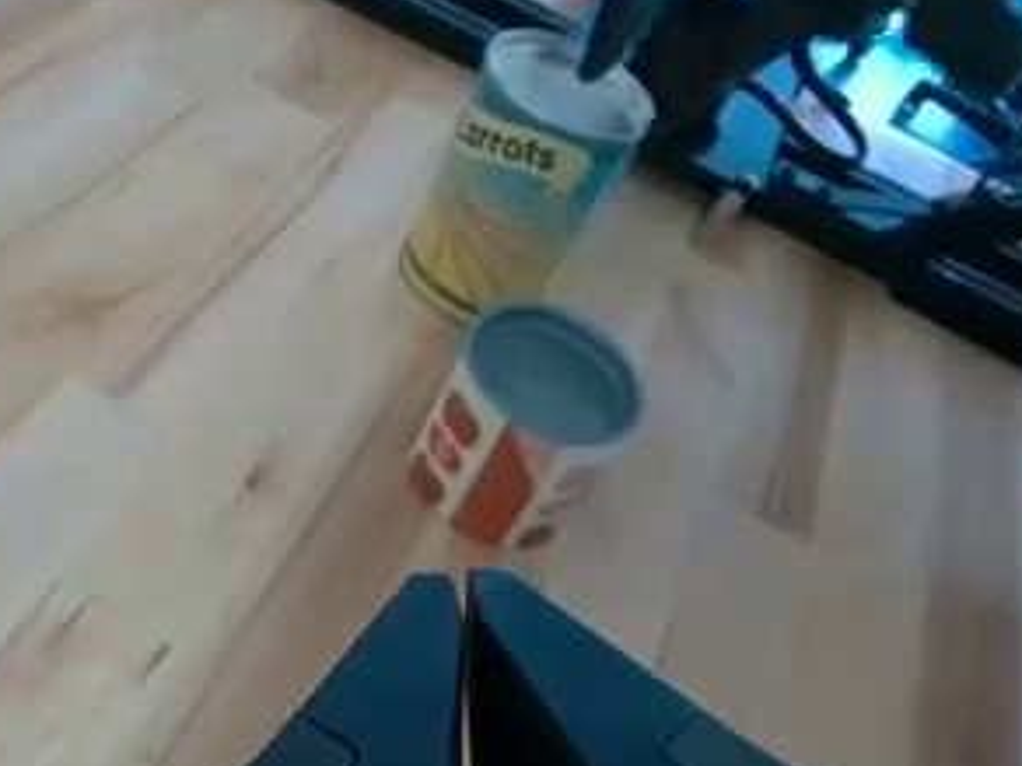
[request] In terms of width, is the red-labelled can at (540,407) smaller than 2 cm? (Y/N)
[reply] N.
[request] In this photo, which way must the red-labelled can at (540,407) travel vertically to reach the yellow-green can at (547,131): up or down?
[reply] up
